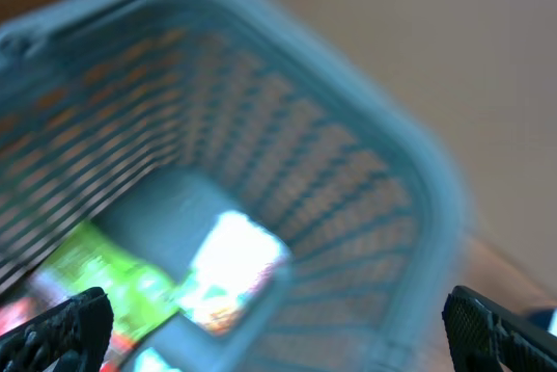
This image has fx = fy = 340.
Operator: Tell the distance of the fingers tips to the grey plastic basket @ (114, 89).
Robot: The grey plastic basket @ (114, 89) lies roughly 0.244 m from the fingertips.
